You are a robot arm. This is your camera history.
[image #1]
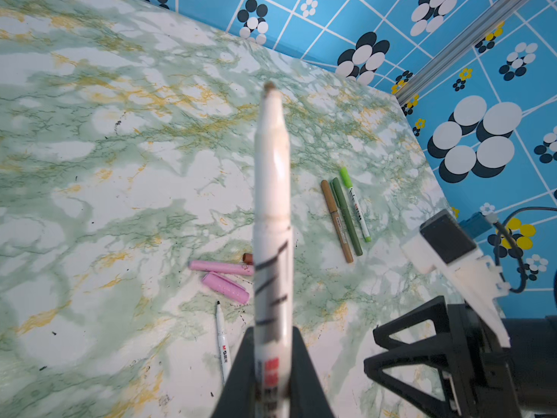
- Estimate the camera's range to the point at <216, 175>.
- 14.2 in
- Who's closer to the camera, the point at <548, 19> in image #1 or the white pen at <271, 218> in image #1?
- the white pen at <271, 218> in image #1
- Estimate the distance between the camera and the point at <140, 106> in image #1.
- 13.3 in
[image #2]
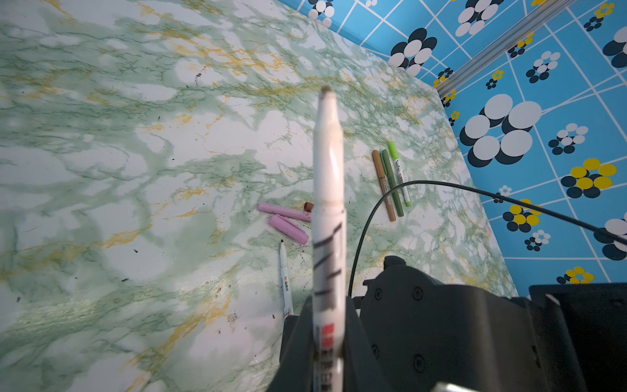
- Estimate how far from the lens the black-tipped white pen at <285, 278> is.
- 10.5 in
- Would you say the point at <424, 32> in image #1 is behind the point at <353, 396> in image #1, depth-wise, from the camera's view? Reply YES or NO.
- YES
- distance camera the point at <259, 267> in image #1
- 2.6 in
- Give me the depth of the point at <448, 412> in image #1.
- 8.0 in
